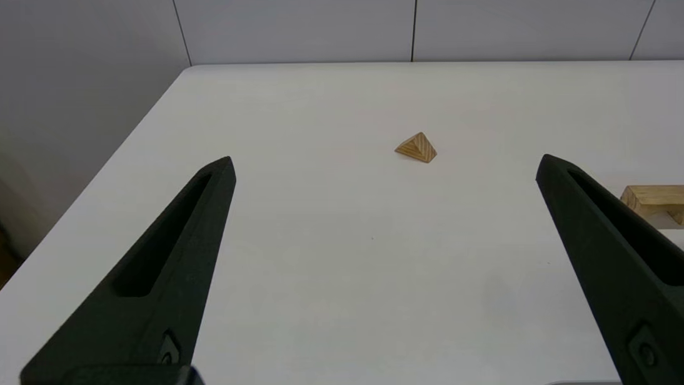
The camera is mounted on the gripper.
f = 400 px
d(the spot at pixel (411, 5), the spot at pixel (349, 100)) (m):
0.20
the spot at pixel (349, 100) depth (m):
0.60
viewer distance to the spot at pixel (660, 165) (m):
0.46
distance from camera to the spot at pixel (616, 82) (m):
0.62
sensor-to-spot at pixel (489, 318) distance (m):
0.32
